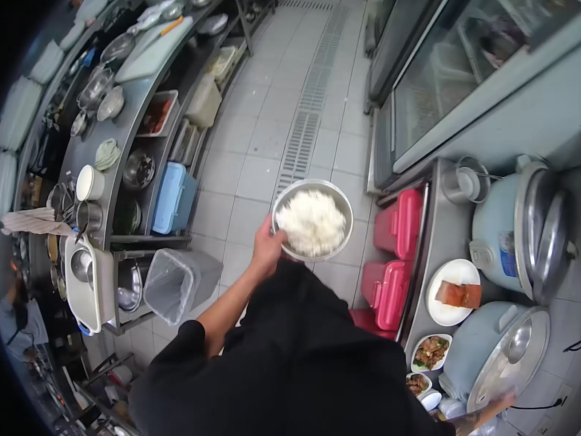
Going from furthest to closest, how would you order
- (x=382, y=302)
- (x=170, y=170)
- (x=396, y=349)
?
(x=170, y=170) → (x=382, y=302) → (x=396, y=349)

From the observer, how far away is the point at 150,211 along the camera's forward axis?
993 mm

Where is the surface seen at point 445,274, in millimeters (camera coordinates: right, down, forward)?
(500, 188, 591)

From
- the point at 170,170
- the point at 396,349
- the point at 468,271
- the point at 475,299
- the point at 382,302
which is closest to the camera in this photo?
the point at 396,349

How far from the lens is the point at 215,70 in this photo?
124.0cm

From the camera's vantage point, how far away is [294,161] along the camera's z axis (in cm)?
149.5

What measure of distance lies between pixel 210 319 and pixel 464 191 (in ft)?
2.497

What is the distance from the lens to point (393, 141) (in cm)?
96.1

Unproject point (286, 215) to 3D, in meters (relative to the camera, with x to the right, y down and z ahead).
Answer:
(-0.008, -0.006, 0.481)

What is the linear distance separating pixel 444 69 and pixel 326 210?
722mm

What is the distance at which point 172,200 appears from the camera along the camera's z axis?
106.8 cm

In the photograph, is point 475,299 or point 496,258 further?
point 475,299

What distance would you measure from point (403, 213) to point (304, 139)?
919mm

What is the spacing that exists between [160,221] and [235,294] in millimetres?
913

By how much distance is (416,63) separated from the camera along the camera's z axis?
0.707m

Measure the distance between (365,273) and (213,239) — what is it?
1.052 m

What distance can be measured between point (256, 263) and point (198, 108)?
1105mm

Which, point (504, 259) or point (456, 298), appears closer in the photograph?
point (504, 259)

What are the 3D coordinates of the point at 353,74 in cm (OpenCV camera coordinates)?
(46.0, -118.2, 152.1)

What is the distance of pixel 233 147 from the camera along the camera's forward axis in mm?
1534

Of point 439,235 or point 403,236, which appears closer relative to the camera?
point 439,235

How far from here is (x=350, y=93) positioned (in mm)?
1504

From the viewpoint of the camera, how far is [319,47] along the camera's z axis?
1.580 m
